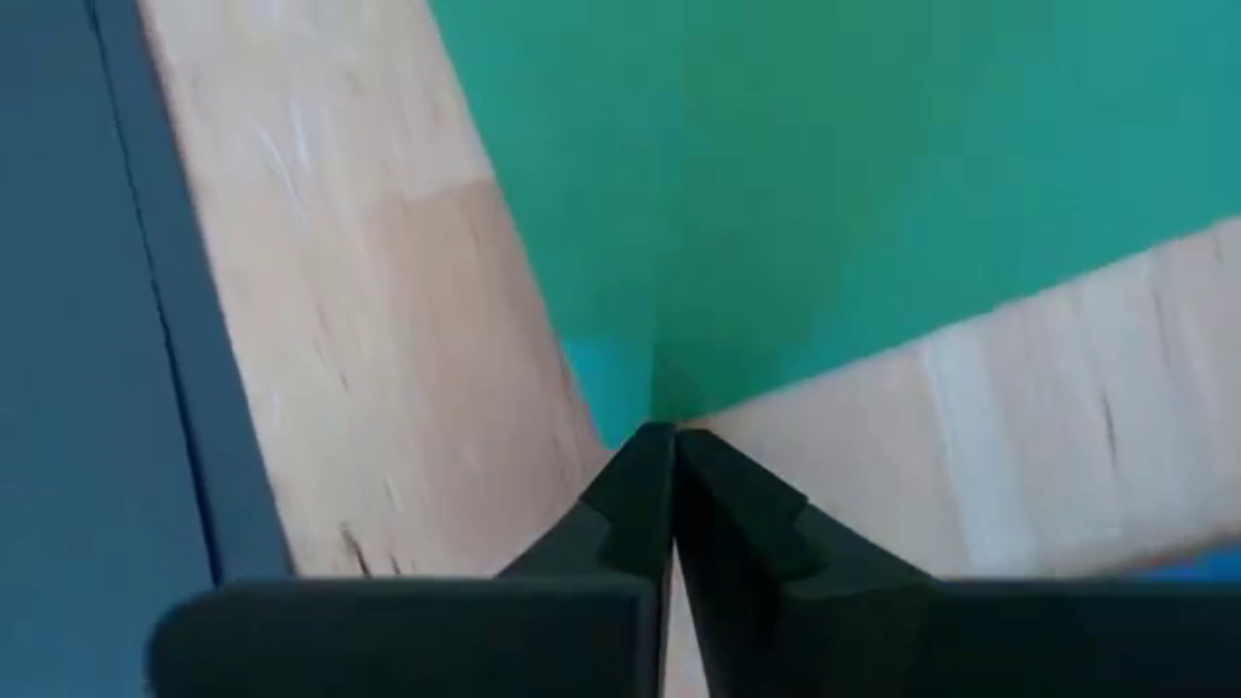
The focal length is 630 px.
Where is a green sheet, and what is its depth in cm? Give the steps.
Pixel: (807, 173)
Opposite edges: (516, 221), (1216, 221)
Apparent span = 1216 - 516 = 700 px
True span ≈ 11.3 cm
Distance from the camera = focal length × true span / apparent span = 630 × 11.3 / 700 = 10.2 cm
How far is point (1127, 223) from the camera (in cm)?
10.1
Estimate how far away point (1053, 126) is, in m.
0.101
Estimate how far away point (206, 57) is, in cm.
10.8
